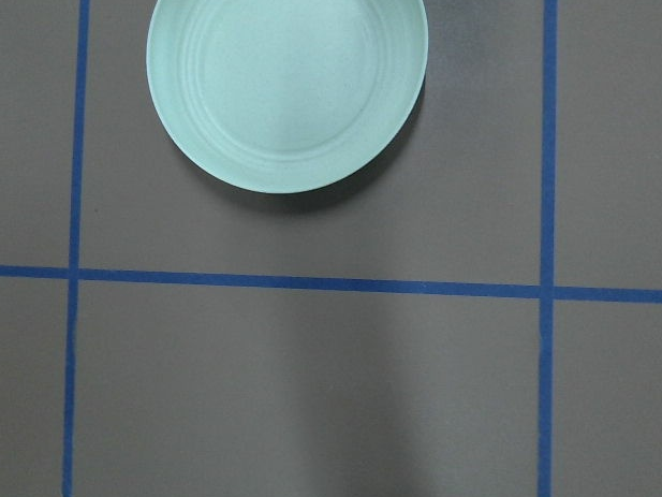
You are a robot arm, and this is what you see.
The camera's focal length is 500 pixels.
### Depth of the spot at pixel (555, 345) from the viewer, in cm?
about 38.9 centimeters

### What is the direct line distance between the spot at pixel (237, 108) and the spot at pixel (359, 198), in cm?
about 13.0 centimeters

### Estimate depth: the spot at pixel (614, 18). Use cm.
about 38.3 centimeters

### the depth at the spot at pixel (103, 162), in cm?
about 44.7 centimeters

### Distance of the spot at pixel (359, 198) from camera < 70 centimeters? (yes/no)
yes

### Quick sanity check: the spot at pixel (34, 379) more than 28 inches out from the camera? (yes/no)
no

